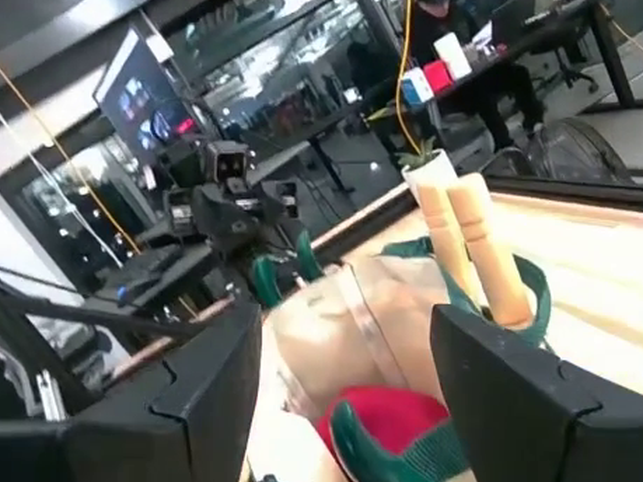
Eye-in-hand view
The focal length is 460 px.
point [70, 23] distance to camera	3.327m
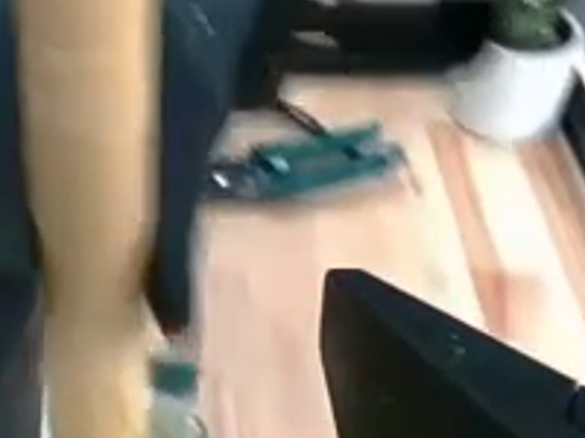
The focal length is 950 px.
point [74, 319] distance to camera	0.139m
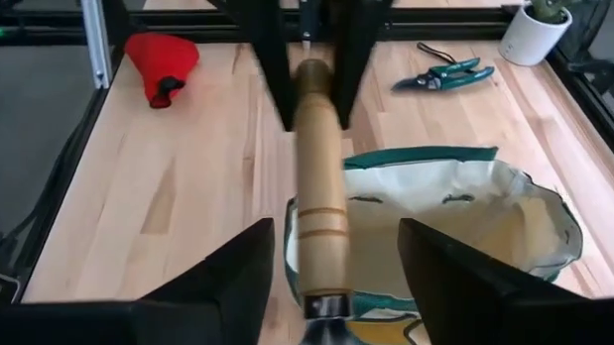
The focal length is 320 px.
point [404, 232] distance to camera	0.100m
